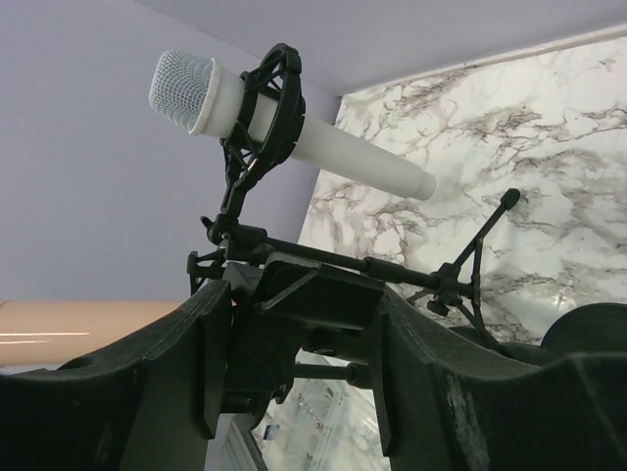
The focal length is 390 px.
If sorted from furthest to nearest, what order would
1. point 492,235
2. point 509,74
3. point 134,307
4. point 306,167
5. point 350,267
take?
1. point 306,167
2. point 509,74
3. point 492,235
4. point 350,267
5. point 134,307

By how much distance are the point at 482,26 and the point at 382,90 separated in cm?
23.9

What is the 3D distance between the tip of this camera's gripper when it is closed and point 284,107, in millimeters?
122

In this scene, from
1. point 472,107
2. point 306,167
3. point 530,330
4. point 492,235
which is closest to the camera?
point 530,330

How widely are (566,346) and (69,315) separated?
0.361 metres

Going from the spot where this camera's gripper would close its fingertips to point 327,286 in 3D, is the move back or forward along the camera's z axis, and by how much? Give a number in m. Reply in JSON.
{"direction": "back", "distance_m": 0.033}

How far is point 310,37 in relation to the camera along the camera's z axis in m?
0.594

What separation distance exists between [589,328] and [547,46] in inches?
11.90

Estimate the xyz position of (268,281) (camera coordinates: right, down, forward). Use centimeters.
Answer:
(-1.5, 1.4, 12.3)

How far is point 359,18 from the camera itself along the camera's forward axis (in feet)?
1.620

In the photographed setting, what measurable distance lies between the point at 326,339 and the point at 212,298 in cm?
5.7

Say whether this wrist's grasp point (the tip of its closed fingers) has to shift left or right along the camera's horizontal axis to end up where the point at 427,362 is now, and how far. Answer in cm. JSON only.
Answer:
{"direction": "right", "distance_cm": 2.7}

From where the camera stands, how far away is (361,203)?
2.077 ft

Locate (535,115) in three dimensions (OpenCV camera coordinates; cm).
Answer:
(23.3, -13.0, 40.4)

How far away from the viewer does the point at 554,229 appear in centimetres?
35.9

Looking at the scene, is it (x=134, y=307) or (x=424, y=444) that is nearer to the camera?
(x=424, y=444)

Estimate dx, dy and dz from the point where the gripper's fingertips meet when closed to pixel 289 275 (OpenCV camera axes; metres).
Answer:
(-0.002, -0.008, -0.030)

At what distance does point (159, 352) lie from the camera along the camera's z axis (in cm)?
7.9

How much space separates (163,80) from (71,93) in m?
0.515

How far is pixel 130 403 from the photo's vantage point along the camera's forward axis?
66 mm

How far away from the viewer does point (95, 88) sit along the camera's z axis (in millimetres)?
629

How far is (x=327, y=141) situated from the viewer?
0.905 ft

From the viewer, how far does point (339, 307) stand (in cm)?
12.1

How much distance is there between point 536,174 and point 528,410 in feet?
1.336

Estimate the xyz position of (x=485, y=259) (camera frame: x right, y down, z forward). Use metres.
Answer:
(0.183, 0.024, 0.415)

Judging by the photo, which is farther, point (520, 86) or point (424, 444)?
point (520, 86)

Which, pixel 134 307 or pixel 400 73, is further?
pixel 400 73
